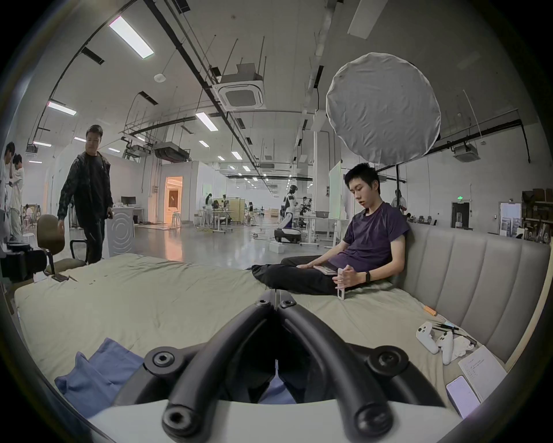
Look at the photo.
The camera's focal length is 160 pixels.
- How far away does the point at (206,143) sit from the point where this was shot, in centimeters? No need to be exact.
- Approximately 692 cm.
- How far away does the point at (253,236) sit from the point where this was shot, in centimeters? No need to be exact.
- Approximately 504 cm.
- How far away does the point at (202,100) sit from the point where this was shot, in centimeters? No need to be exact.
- Approximately 402 cm.
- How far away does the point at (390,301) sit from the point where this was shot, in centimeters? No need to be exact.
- Approximately 56 cm.
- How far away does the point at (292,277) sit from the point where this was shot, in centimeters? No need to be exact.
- Approximately 74 cm.
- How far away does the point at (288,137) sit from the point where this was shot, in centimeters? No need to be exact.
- Approximately 710 cm.
